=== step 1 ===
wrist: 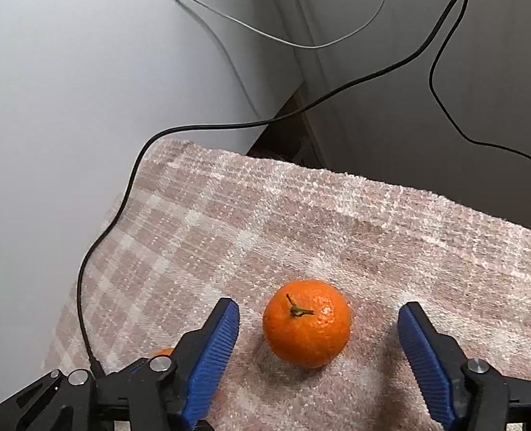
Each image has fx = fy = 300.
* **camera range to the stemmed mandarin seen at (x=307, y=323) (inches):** 4.2
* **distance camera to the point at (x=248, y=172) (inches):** 7.9
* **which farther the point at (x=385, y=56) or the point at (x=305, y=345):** point at (x=385, y=56)
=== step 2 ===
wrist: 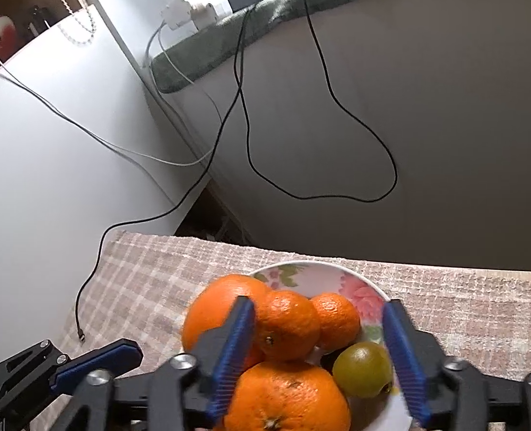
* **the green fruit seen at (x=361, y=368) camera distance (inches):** 5.4
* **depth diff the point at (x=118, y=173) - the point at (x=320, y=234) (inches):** -6.7
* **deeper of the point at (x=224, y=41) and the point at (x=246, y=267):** point at (x=224, y=41)
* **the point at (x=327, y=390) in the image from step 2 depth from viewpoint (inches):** 5.2
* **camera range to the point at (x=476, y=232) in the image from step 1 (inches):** 4.8
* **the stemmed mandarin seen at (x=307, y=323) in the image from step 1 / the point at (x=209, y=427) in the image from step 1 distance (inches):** 2.6
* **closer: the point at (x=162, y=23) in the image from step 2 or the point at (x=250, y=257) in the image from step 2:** point at (x=250, y=257) in the image from step 2
